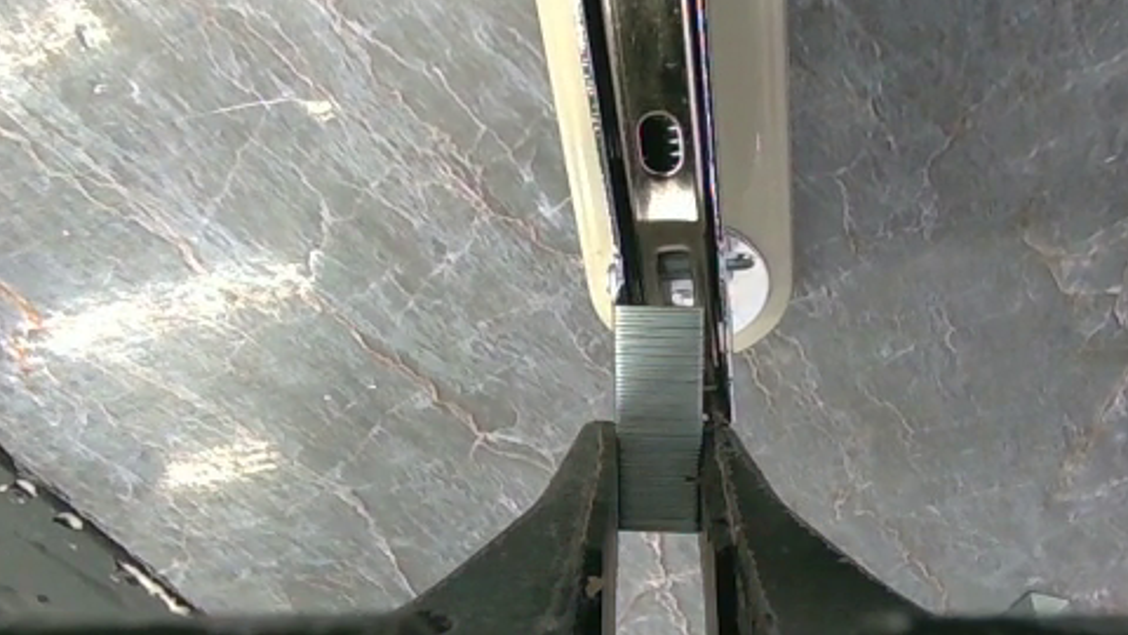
**Question:** I need the width of the grey staple strip at x=659, y=339.
**Answer:** About 12 mm, judging by the image.

**Question:** How far is the grey staple strip at x=659, y=339 from me, looking through this camera?
**Answer:** It's 130 mm away.

